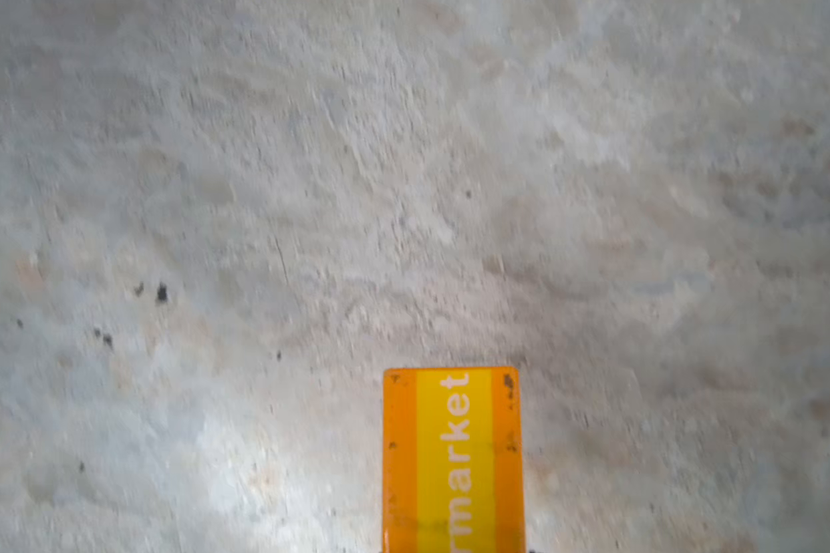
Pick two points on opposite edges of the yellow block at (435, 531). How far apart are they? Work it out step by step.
Real size ≈ 2.4 cm
Edges: (384, 532), (524, 530)
Size in the image = √((524 - 384)² + (532 - 530)²) = 140 px
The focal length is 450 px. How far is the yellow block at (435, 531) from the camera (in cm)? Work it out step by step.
Distance from the camera = focal length · real size / size in the image = 450 · 2.4 / 140 = 7.7 cm
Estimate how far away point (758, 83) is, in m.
0.17
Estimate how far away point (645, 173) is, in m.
0.17
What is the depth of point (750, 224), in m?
0.17
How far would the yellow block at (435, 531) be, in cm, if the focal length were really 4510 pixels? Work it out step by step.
Distance from the camera = focal length · real size / size in the image = 4510 · 2.4 / 140 = 77.3 cm
